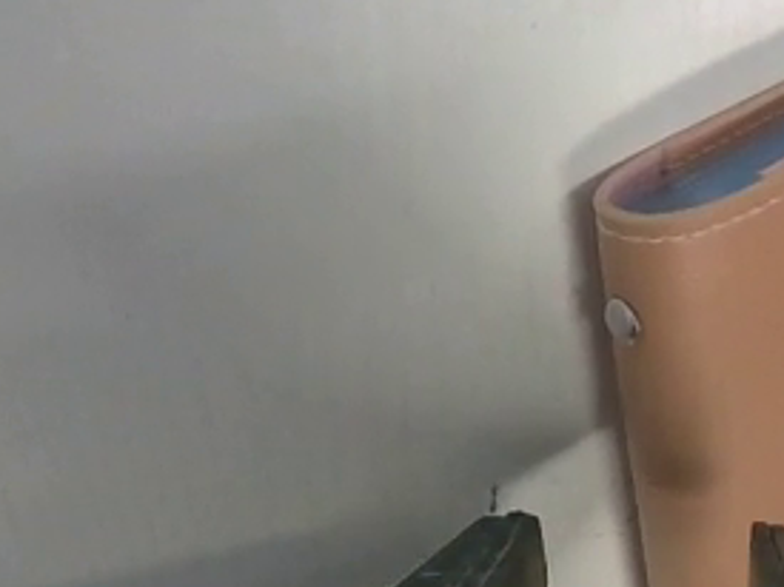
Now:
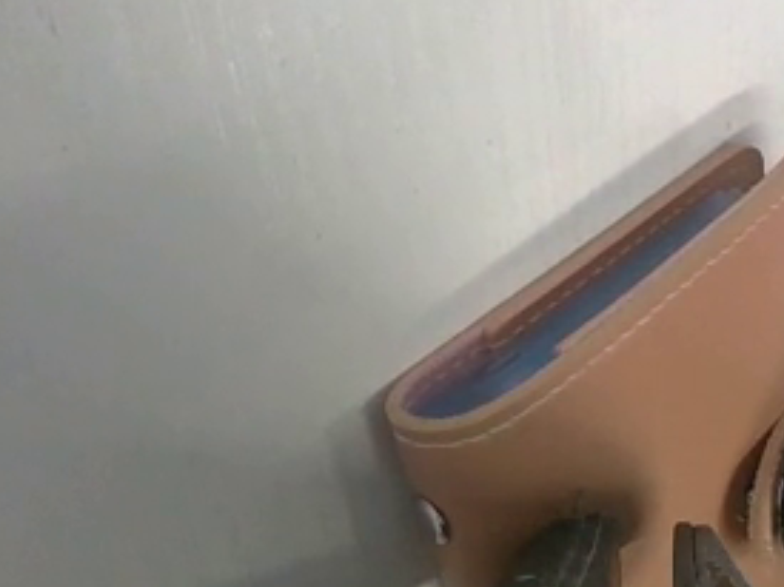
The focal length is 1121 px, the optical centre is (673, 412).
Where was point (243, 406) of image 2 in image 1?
[454, 167]
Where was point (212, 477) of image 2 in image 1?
[420, 228]
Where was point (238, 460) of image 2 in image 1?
[443, 218]
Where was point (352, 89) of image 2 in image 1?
out of view
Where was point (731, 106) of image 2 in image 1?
out of view
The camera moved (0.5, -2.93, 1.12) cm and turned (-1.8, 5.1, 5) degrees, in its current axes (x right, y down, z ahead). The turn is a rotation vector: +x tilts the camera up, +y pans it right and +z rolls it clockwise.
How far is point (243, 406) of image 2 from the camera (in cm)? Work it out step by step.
Match in image 1: (454, 167)
Lens distortion: small
Corrected for the turn = (454, 167) rotated by (1.8, -5.1, -5) degrees = (323, 149)
Parallax in y = 149 - 406 = -257 px
Pixels from centre = 149 - 412 = -263 px
Depth = (focal length × move down - pixels from centre × move ahead) / parallax = (1121 × (-2.93) - (-263) × 1.12) / (-257) = (-3284.53 - (-294.56)) / (-257) = -2989.97 / (-257) = 11.6 cm
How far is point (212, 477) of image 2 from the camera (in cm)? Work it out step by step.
Match in image 1: (420, 228)
Lens distortion: small
Corrected for the turn = (420, 228) rotated by (1.8, -5.1, -5) degrees = (294, 214)
Parallax in y = 214 - 477 = -263 px
Pixels from centre = 214 - 412 = -198 px
Depth = (focal length × move down - pixels from centre × move ahead) / parallax = (1121 × (-2.93) - (-198) × 1.12) / (-263) = (-3284.53 - (-221.76)) / (-263) = -3062.77 / (-263) = 11.6 cm
